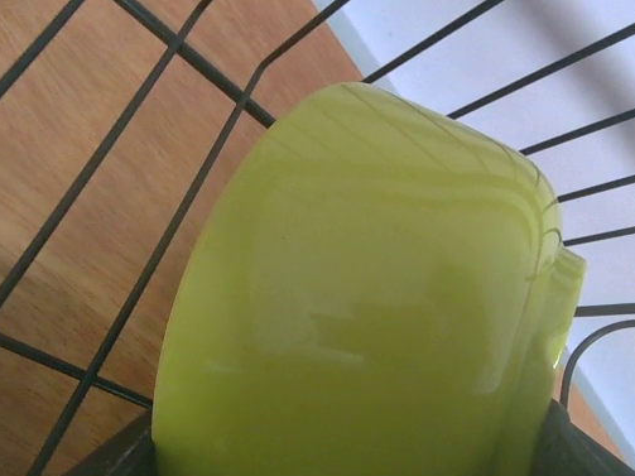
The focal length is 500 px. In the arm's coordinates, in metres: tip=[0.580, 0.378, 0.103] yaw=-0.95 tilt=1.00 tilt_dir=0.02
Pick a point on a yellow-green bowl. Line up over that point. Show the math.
Yellow-green bowl: pixel (366, 328)
Where the gripper would land: (340, 424)
Offset right in the image ≈ -0.015 m (measured parallel to the ground, though from here the point appears right of the landing spot)
Offset up in the image ≈ 0.013 m
Image right, in the arm's axes = (cos(yaw), sin(yaw)) = (cos(-0.95), sin(-0.95)) = (0.582, -0.813)
Image up, in the arm's axes = (-sin(yaw), cos(yaw)) = (0.813, 0.582)
Move = offset right * image right + offset up * image up = -0.015 * (0.582, -0.813) + 0.013 * (0.813, 0.582) = (0.002, 0.020) m
Goal = tip + move = (0.580, 0.378) + (0.002, 0.020) = (0.582, 0.398) m
Distance to move = sqrt(0.002^2 + 0.020^2) = 0.02010 m
Lined up before the move (within 0.02 m)? 0.02010 >= 0.02, so no
